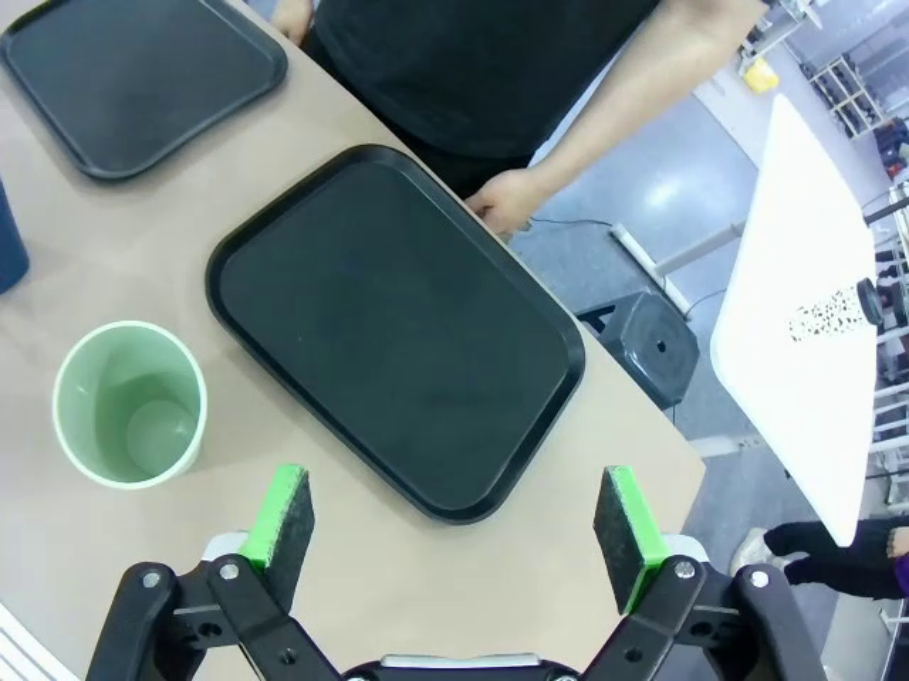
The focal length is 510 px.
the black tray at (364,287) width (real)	34 centimetres
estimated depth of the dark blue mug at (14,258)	31 centimetres
